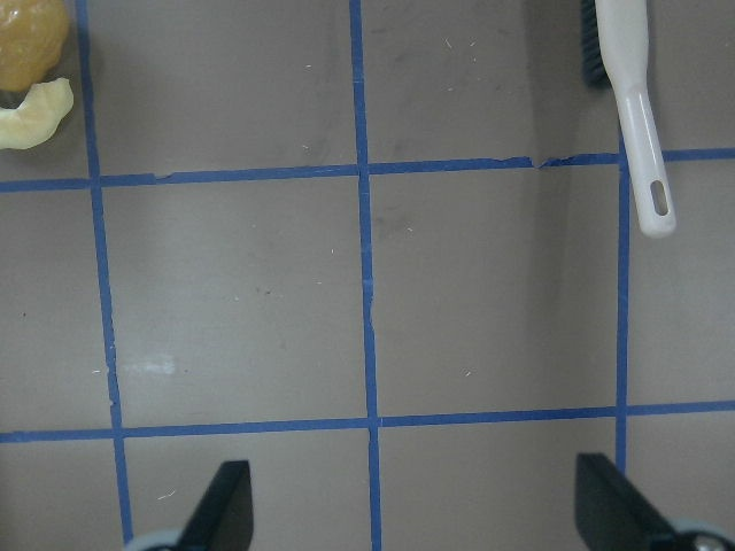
Looking down the gripper's axis, how far ahead of the tips is the brush handle located at (657,217) in millimeters? 249 mm
Q: lateral offset of the brush handle located at (657,217) from the end effector's fingertips. Measure in millimeters. Right by 201 mm
